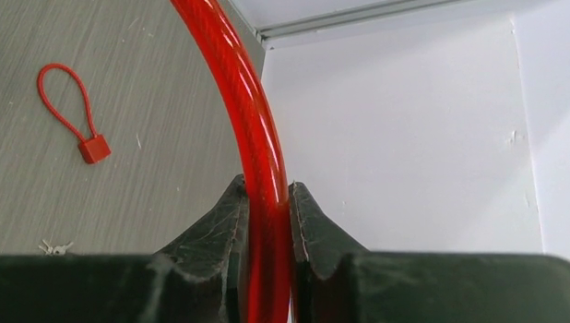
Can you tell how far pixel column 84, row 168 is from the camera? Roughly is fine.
approximately 54 centimetres
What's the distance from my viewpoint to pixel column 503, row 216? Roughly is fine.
approximately 72 centimetres
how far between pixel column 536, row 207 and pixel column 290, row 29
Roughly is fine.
approximately 71 centimetres
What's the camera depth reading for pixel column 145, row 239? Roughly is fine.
approximately 64 centimetres
